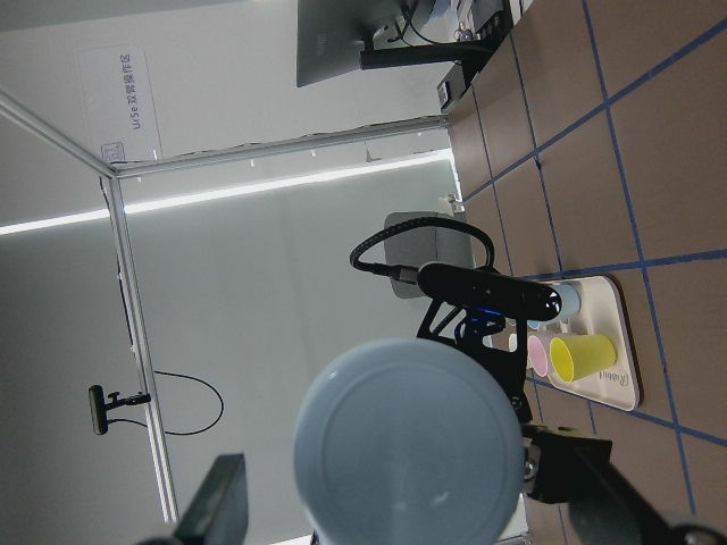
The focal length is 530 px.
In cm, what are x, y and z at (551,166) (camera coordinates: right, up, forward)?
(33.9, 19.5, 96.6)

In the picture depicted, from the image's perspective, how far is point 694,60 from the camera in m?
0.601

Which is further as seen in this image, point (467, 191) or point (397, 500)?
point (467, 191)

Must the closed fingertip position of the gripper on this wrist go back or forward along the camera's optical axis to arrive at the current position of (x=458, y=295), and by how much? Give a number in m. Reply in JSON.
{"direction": "forward", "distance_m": 0.172}

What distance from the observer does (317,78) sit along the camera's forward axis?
135.1 centimetres

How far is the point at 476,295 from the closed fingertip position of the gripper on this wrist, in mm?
184

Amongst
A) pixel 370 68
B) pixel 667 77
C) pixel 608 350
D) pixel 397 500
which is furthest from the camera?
pixel 370 68

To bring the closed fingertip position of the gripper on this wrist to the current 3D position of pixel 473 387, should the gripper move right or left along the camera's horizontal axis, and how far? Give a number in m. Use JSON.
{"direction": "right", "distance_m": 0.019}

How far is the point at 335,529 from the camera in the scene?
14.7 cm

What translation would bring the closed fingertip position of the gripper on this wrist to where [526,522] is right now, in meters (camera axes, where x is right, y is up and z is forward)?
(0.431, -0.633, 1.294)

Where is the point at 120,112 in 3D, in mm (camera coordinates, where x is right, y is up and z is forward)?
(-1192, 778, 2569)

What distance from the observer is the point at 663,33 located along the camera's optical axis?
64.0 centimetres

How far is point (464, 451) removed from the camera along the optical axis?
5.88 inches

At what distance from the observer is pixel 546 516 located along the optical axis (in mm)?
1292

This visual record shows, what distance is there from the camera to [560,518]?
121.7 cm

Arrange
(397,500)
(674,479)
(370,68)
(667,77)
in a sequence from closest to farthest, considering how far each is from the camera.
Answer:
(397,500), (667,77), (674,479), (370,68)

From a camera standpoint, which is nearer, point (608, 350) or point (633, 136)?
point (633, 136)

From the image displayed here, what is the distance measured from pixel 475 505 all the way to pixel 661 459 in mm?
808

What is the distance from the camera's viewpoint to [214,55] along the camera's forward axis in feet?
8.573

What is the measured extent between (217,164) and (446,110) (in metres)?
0.671

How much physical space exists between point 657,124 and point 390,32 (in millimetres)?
740

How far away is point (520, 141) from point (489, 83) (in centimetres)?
19.1

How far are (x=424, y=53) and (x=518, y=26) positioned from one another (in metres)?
0.275

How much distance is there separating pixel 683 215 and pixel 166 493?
133.4cm

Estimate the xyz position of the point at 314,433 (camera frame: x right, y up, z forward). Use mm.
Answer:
(-15, -46, 151)

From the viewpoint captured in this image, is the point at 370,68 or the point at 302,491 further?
the point at 370,68

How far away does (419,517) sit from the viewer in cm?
14.7
